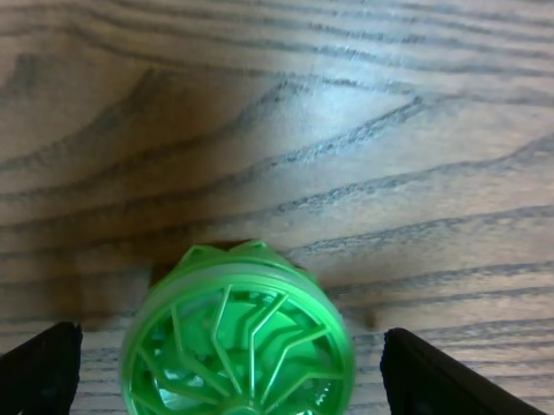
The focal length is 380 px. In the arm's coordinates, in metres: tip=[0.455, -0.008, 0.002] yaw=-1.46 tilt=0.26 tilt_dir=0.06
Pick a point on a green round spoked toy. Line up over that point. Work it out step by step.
Green round spoked toy: at (238, 339)
Spot straight below the gripper: (229, 340)
Gap right in the image ≈ 0.002 m
Gap up in the image ≈ 0.009 m
Image right, in the arm's axes = (cos(yaw), sin(yaw)) = (cos(-1.46), sin(-1.46)) = (0.111, -0.994)
Image up, in the arm's axes = (-sin(yaw), cos(yaw)) = (0.994, 0.111)
Move = gap right × image right + gap up × image up = 0.002 × (0.111, -0.994) + 0.009 × (0.994, 0.111) = (0.009, -0.001) m
Goal = tip + move = (0.455, -0.008) + (0.009, -0.001) = (0.464, -0.009) m
Distance to move = √(0.009² + (-0.001)²) = 0.009 m
Lined up to begin with (within 0.02 m)? 0.009 < 0.02, so yes
